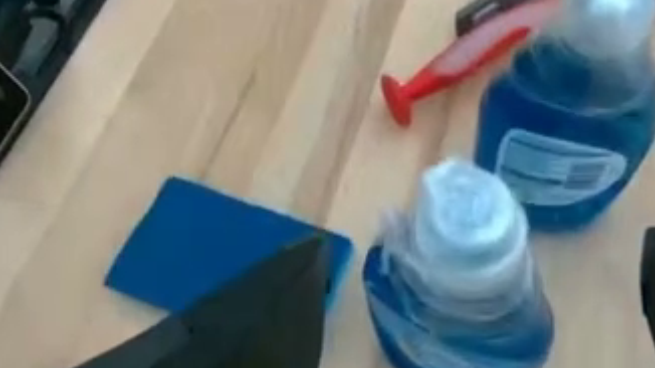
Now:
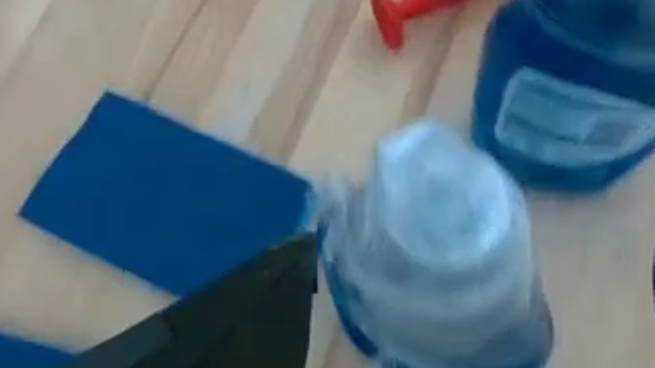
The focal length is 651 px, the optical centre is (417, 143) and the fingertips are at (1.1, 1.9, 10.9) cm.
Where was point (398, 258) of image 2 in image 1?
[443, 243]
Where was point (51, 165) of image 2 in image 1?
[127, 242]
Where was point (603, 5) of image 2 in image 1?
[565, 75]
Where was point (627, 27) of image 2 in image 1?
[585, 89]
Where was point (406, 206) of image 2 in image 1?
[445, 202]
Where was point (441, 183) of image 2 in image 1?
[467, 188]
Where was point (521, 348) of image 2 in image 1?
[530, 324]
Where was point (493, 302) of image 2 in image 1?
[507, 275]
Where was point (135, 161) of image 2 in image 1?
[199, 232]
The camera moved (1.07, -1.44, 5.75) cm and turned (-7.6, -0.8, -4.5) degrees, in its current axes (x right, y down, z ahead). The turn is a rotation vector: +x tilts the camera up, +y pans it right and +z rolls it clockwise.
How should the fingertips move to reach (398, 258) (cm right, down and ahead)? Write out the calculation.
Same point in image 1: (443, 243)
Lens distortion: small
Without the rotation = (443, 243) rotated by (7.6, 0.8, 4.5) degrees = (447, 158)
Disparity in y = 158 - 258 = -100 px
Pixels from centre = 158 - 143 = 15 px
Depth = (focal length × move down - pixels from centre × move ahead) / disparity = (651 × (-1.44) - 15 × 5.75) / (-100) = (-937.44 - 86.25) / (-100) = -1023.69 / (-100) = 10.2 cm
Right of the camera = (x - centre x) × depth / focal length = (398 - 417) × 10.2 / 651 = -0.3 cm
Down from the camera = (y - centre y) × depth / focal length = (258 - 143) × 10.2 / 651 = 1.8 cm
From the fingertips = (right, down, depth) - fingertips = (-0.3, 1.8, 10.2) - (1.1, 1.9, 10.9) = (-1.4, -0.1, -0.7) cm
Would the fingertips close on that exact spot? yes
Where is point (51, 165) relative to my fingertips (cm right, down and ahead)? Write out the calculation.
Same point in image 1: (127, 242)
Lens distortion: small
Without the rotation = (127, 242) rotated by (7.6, 0.8, 4.5) degrees = (137, 132)
Disparity in x = 137 - 51 = 86 px
Pixels from centre = 137 - 417 = -280 px
Depth = (focal length × move right - pixels from centre × move ahead) / disparity = (651 × 1.07 - (-280) × 5.75) / 86 = (696.57 - (-1610)) / 86 = 2306.57 / 86 = 26.8 cm
Right of the camera ≈ -15.2 cm
Down from the camera ≈ 0.9 cm
From the fingertips = (right, down, depth) - fingertips = (-15.2, 0.9, 26.8) - (1.1, 1.9, 10.9) = (-16.3, -1.0, 15.9) cm
Would the fingertips close on that exact spot? no
